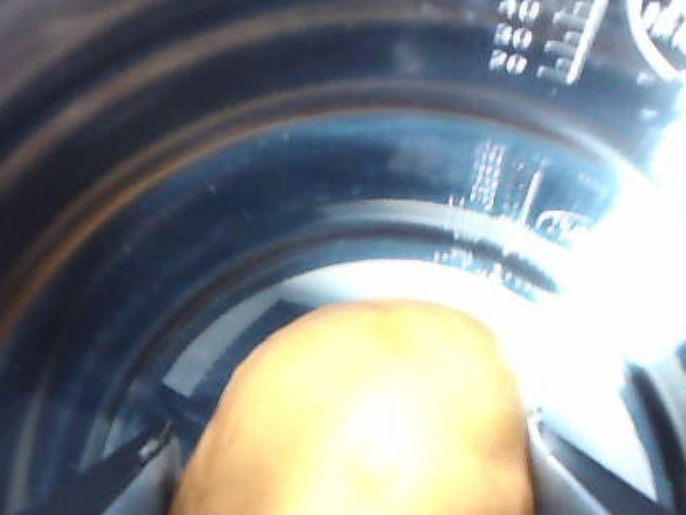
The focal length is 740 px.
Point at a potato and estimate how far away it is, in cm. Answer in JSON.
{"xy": [352, 482], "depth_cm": 10.1}
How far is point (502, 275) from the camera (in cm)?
18.0
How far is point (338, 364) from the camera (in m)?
0.11
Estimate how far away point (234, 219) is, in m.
0.17
